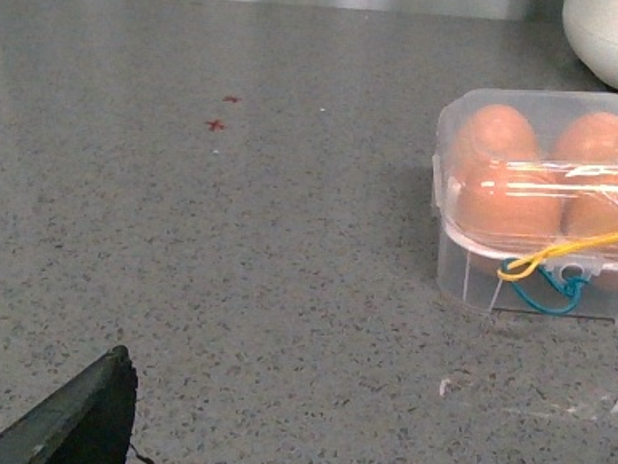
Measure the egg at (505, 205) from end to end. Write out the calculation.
Real span ≈ 4.0 cm
Opposite edges: (457, 203), (561, 209)
Span in the image = sqrt((561 - 457)^2 + (209 - 203)^2) = 104 px
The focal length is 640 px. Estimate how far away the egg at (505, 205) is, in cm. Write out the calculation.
Depth = focal length * real span / span in the image = 640 * 4.0 / 104 = 24.6 cm
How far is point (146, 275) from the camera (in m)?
0.278
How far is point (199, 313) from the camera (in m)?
0.259
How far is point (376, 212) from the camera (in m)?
0.334
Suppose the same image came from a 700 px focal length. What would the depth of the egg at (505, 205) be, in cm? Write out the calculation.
Depth = focal length * real span / span in the image = 700 * 4.0 / 104 = 26.9 cm
